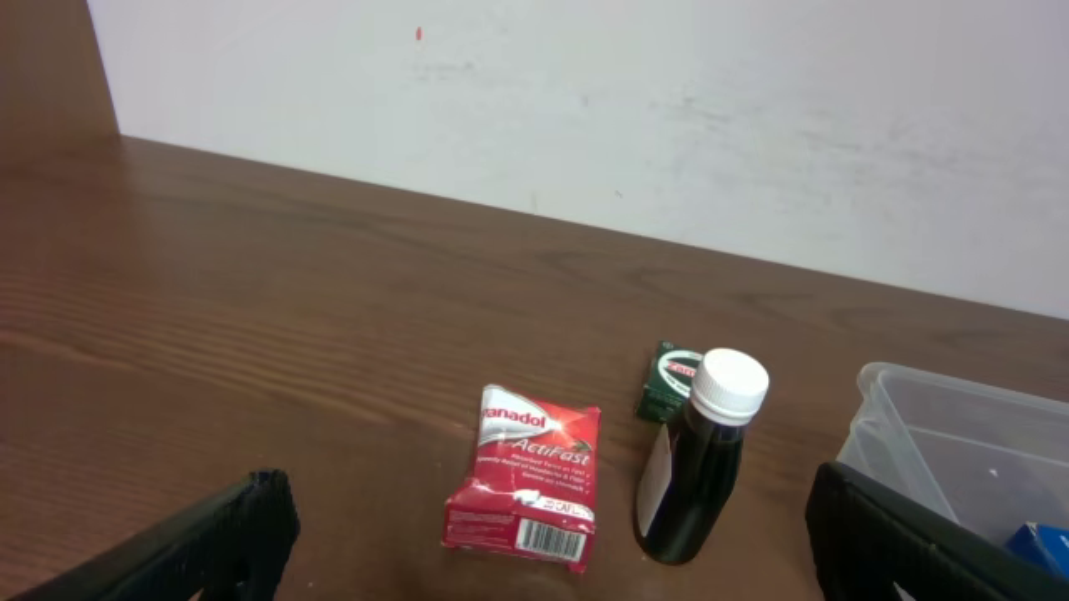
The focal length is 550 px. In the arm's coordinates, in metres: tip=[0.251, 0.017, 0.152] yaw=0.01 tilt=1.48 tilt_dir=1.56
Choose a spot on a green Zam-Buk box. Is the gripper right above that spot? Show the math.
Green Zam-Buk box: at (665, 391)
Where the gripper would land: below the picture
Gap right in the picture ≈ 0.108 m
Gap up in the picture ≈ 0.206 m
Picture right, in the arm's axes = (cos(yaw), sin(yaw)) = (cos(0.01), sin(0.01)) = (1.000, 0.010)
Picture up, in the arm's axes = (-sin(yaw), cos(yaw)) = (-0.010, 1.000)
Move = gap right · picture right + gap up · picture up = 0.108 · (1.000, 0.010) + 0.206 · (-0.010, 1.000) = (0.106, 0.207) m
Goal = tip + move = (0.251, 0.017) + (0.106, 0.207) = (0.357, 0.224) m
Length of the move = √(0.106² + 0.207²) = 0.233 m
Lined up (within 0.02 m)? 0.233 ≥ 0.02, so no
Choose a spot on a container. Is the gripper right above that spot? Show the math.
Container: at (959, 441)
Where the gripper would land: below the picture
Gap right in the picture ≈ 0.244 m
Gap up in the picture ≈ 0.142 m
Picture right, in the arm's axes = (cos(yaw), sin(yaw)) = (cos(0.01), sin(0.01)) = (1.000, 0.010)
Picture up, in the arm's axes = (-sin(yaw), cos(yaw)) = (-0.010, 1.000)
Move = gap right · picture right + gap up · picture up = 0.244 · (1.000, 0.010) + 0.142 · (-0.010, 1.000) = (0.243, 0.144) m
Goal = tip + move = (0.251, 0.017) + (0.243, 0.144) = (0.494, 0.161) m
Length of the move = √(0.243² + 0.144²) = 0.282 m
Lined up (within 0.02 m)? 0.282 ≥ 0.02, so no
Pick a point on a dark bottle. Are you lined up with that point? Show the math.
Dark bottle: at (692, 466)
Where the gripper would land: below the picture
Gap right in the picture ≈ 0.087 m
Gap up in the picture ≈ 0.103 m
Picture right, in the arm's axes = (cos(yaw), sin(yaw)) = (cos(0.01), sin(0.01)) = (1.000, 0.010)
Picture up, in the arm's axes = (-sin(yaw), cos(yaw)) = (-0.010, 1.000)
Move = gap right · picture right + gap up · picture up = 0.087 · (1.000, 0.010) + 0.103 · (-0.010, 1.000) = (0.086, 0.104) m
Goal = tip + move = (0.251, 0.017) + (0.086, 0.104) = (0.337, 0.121) m
Length of the move = √(0.086² + 0.104²) = 0.135 m
Lined up (within 0.02 m)? 0.135 ≥ 0.02, so no
